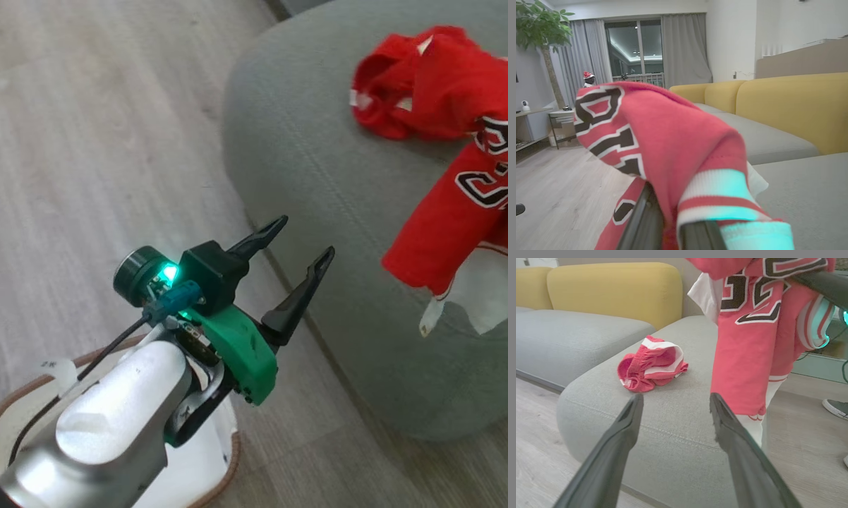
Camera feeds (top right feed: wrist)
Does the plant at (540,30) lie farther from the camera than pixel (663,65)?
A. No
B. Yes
A
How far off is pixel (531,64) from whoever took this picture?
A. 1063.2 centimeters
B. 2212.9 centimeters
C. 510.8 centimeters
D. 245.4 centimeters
D
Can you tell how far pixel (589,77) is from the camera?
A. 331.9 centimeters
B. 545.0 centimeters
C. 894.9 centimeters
A
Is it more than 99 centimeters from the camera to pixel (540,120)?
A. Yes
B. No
A
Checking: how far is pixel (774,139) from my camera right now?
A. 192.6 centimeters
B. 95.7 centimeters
B
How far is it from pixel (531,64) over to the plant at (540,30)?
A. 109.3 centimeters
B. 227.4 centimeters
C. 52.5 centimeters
C
